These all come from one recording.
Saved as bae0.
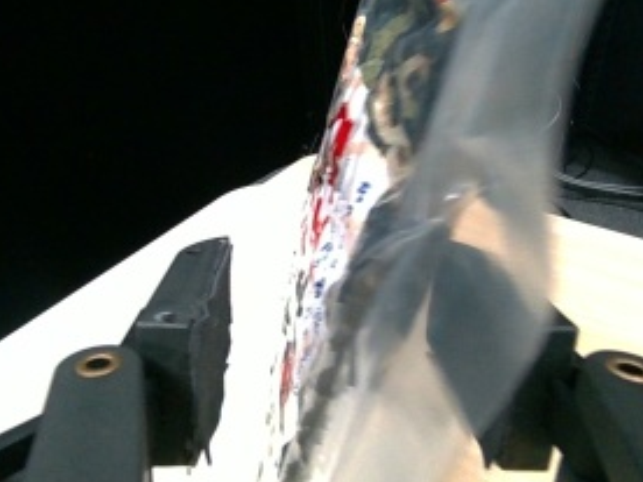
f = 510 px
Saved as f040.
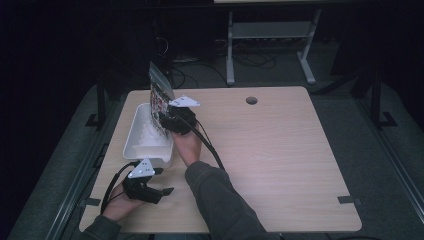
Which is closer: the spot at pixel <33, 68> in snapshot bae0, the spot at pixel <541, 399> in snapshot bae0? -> the spot at pixel <541, 399> in snapshot bae0
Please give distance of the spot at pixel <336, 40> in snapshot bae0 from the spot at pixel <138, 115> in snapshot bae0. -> ~57.6 cm
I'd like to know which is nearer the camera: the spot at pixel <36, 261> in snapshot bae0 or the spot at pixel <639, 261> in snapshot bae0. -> the spot at pixel <639, 261> in snapshot bae0
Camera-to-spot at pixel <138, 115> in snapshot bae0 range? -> ~84.3 cm
